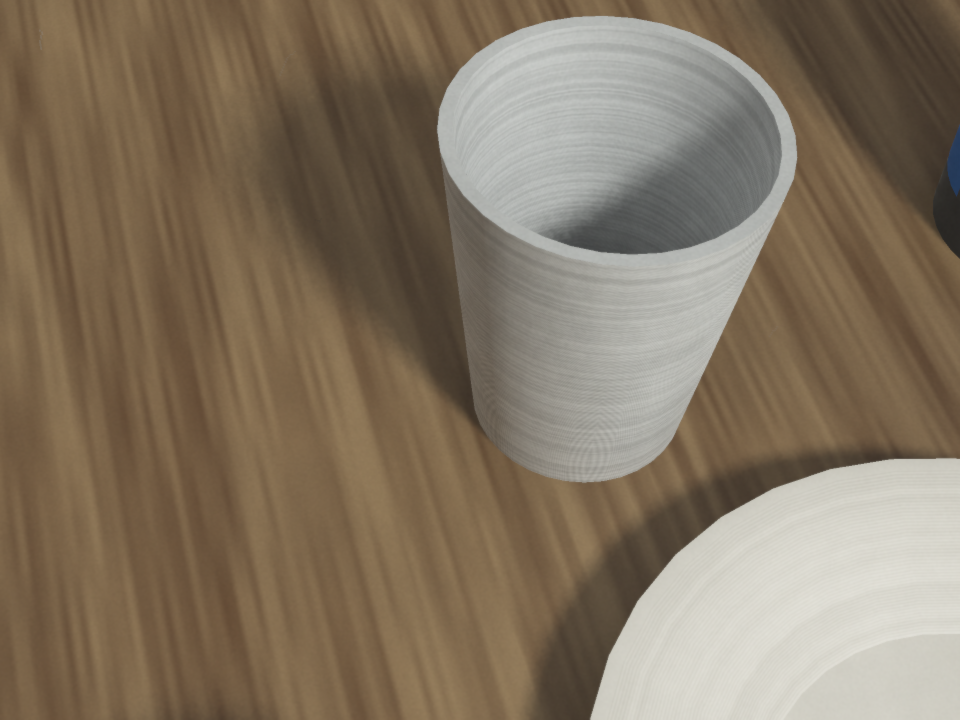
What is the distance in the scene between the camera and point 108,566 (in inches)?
14.05

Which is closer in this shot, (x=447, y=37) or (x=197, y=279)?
(x=197, y=279)

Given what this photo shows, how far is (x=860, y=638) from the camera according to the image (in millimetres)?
348

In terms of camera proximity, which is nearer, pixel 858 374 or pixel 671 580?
pixel 671 580

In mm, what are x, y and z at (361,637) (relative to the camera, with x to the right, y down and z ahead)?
(-25, 59, 349)

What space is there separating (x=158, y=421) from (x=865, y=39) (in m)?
0.238

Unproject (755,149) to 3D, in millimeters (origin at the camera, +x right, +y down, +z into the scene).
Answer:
(57, -44, 340)

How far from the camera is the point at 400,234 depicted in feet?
1.387

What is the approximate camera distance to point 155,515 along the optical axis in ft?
1.199

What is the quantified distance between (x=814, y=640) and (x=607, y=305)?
0.089 meters

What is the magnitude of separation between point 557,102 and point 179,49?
0.493 feet

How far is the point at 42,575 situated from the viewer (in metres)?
0.355

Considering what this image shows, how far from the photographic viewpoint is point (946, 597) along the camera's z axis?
35.3 cm

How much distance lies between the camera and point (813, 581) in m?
0.349

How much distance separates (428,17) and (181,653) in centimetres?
21.4

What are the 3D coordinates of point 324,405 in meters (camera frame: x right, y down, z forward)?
(-0.037, 0.011, 0.387)

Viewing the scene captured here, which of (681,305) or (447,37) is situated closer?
(681,305)

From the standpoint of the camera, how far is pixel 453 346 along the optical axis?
40.0 centimetres

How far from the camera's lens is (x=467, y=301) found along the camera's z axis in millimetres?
346

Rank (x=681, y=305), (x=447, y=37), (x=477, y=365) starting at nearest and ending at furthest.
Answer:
(x=681, y=305), (x=477, y=365), (x=447, y=37)

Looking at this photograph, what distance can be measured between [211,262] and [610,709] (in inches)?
6.35

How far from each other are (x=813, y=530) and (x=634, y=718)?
0.062 m

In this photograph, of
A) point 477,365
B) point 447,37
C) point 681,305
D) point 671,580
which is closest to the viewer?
point 681,305
